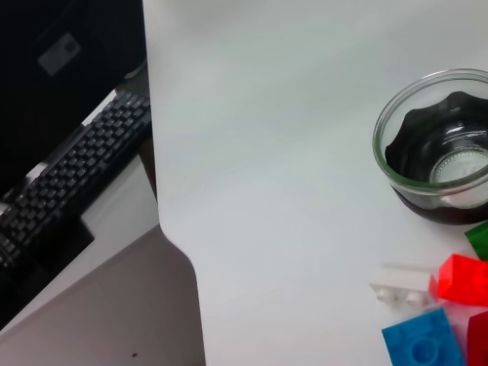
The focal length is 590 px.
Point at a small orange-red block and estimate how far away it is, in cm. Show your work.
Pixel: (468, 280)
Edge pixels: (474, 304), (485, 262)
Span in pixels = √((485 - 474)² + (304 - 262)²) = 43 px
True span ≈ 2.0 cm
Depth = focal length × true span / span in pixels = 590 × 2.0 / 43 = 27.4 cm
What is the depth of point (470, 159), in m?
0.332
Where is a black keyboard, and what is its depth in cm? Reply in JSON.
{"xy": [39, 234], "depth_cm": 78.4}
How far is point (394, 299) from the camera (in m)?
0.302
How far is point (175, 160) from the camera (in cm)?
45.5
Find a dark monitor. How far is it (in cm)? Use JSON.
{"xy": [45, 58], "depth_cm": 70.1}
